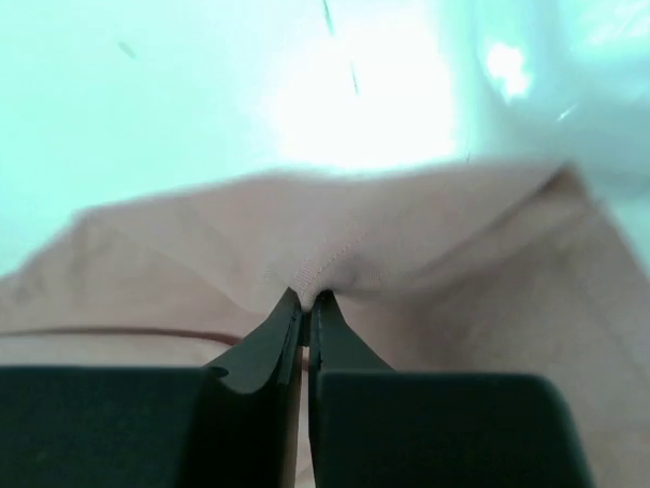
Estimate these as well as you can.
A straight line from the surface at (317, 197) to the surface at (270, 202) would be 2.8 cm long.
Comparing how far the surface at (595, 195) and the surface at (317, 197) are from the camera, the nearer is the surface at (595, 195).
The camera is separated from the surface at (495, 221) by 19.3 cm.
The range from the camera to the surface at (489, 12) is 18.3 cm.
The straight-line distance between the surface at (646, 472) and the surface at (442, 109) is 19.3 cm.
The distance between the lens and the surface at (442, 109) is 19.5 cm.
